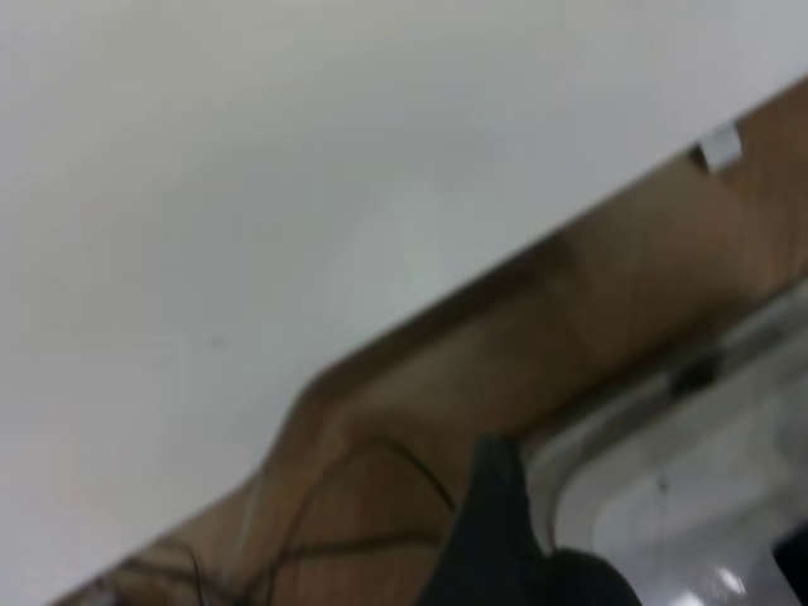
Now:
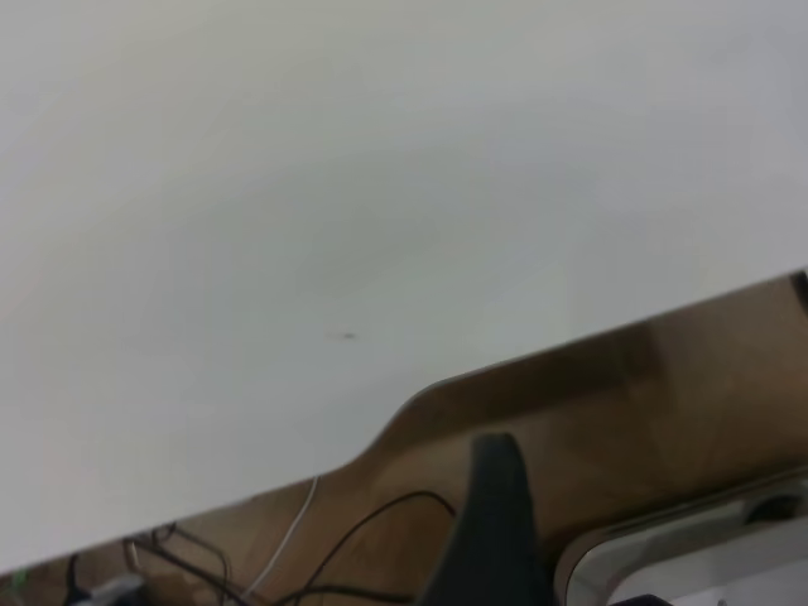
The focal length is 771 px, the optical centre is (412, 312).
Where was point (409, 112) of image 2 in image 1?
[225, 77]
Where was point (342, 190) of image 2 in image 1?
[170, 177]
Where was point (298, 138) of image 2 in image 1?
[107, 128]
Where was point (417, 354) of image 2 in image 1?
[288, 339]
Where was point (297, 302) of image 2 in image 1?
[146, 310]
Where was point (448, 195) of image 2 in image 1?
[287, 161]
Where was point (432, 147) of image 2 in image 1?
[258, 111]
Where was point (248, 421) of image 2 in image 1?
[120, 449]
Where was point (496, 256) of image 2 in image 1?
[351, 219]
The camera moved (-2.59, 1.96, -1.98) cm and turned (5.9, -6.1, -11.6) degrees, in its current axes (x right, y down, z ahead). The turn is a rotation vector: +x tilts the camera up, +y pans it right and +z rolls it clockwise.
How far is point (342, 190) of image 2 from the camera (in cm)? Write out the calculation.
Match in image 1: (170, 177)
Lens distortion: small
Corrected for the turn = (170, 177) rotated by (-5.9, 6.1, 11.6) degrees = (283, 224)
Disparity in x = 283 - 342 = -59 px
Pixels from centre = 283 - 412 = -129 px
Depth = (focal length · move right - pixels from centre · move ahead) / disparity = (771 · (-2.59) - (-129) · (-1.98)) / (-59) = (-1996.89 - 255.42) / (-59) = -2252.31 / (-59) = 38.2 cm
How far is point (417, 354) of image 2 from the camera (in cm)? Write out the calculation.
Match in image 1: (288, 339)
Lens distortion: small
Corrected for the turn = (288, 339) rotated by (-5.9, 6.1, 11.6) degrees = (359, 401)
Disparity in x = 359 - 417 = -58 px
Pixels from centre = 359 - 412 = -53 px
Depth = (focal length · move right - pixels from centre · move ahead) / disparity = (771 · (-2.59) - (-53) · (-1.98)) / (-58) = (-1996.89 - 104.94) / (-58) = -2101.83 / (-58) = 36.2 cm
